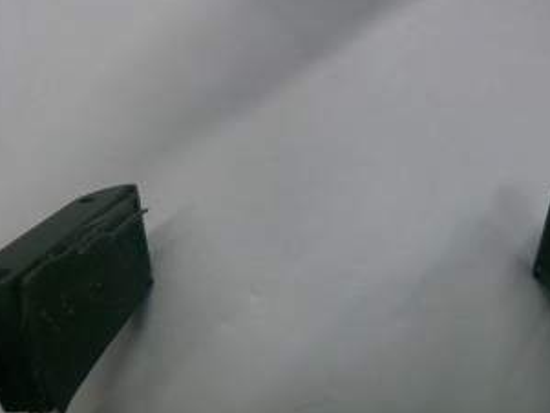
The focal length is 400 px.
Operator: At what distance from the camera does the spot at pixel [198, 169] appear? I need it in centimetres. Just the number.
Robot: 11.1
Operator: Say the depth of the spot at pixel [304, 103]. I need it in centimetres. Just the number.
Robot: 11.8
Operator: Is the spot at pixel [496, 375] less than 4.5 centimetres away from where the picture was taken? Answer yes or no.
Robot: No
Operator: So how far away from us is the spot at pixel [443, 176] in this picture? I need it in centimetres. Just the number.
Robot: 10.5
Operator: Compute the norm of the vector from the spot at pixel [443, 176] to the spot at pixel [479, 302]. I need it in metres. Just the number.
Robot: 0.035
